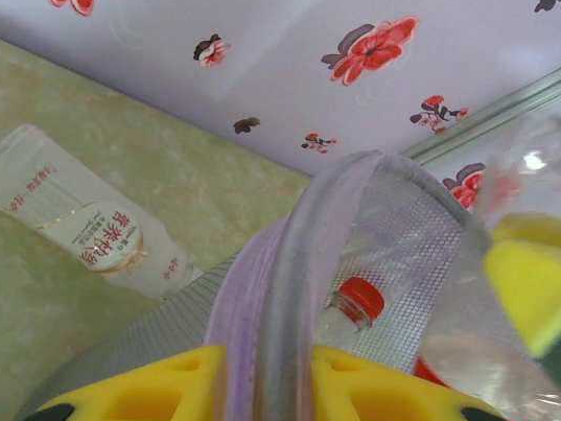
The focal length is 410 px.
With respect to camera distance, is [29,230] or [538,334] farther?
[29,230]

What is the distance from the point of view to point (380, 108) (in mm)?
632

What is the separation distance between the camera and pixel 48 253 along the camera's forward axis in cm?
33.1

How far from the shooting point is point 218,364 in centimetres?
8.4

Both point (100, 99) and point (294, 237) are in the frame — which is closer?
point (294, 237)

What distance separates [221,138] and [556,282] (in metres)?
0.492

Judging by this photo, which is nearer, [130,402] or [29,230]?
[130,402]

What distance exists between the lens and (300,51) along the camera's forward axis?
500 mm

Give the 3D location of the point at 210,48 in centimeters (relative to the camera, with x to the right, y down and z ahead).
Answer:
(-8.1, -18.6, 46.8)

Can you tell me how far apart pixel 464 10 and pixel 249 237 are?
14.94 inches

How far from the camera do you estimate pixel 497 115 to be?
0.680 metres

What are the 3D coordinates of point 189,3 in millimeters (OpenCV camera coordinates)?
(-93, -211, 413)

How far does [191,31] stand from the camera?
442mm

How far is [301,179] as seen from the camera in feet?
2.311

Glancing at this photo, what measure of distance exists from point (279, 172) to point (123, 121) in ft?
0.895

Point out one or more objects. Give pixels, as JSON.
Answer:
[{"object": "bin", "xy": [354, 307]}]

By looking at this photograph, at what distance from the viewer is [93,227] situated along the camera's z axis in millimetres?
305

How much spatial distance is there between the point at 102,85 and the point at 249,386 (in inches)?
17.66
